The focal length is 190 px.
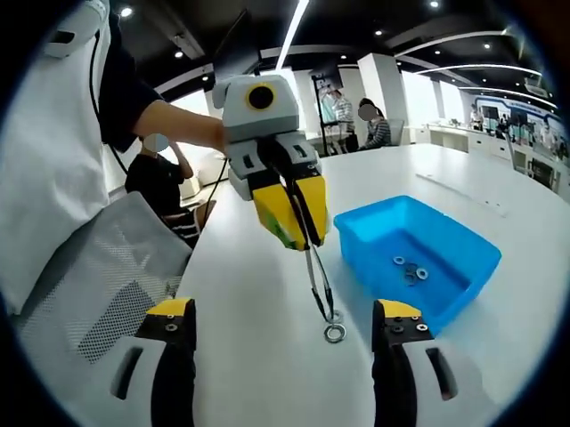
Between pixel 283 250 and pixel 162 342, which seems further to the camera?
pixel 283 250

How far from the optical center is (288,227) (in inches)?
4.13

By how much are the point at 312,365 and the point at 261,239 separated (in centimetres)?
21.6

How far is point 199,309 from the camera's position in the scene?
189mm

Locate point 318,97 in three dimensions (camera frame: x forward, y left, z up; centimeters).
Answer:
(170.2, -34.0, 128.6)

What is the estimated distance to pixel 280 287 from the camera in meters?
0.203

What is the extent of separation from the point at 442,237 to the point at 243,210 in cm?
40.0

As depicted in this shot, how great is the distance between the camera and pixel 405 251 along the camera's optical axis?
198 millimetres

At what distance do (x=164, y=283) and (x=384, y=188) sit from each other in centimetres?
47.3

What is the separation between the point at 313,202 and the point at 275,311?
123 millimetres

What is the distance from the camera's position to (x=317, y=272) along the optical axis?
0.212m

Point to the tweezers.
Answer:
(318,271)

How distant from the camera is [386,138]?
1.826 metres

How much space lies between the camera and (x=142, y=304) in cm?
18.8

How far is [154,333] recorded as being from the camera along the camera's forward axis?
0.078m

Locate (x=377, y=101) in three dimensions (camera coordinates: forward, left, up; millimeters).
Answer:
(3250, -2011, 2568)

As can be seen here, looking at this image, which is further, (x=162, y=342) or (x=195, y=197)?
(x=195, y=197)

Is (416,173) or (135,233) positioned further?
(416,173)
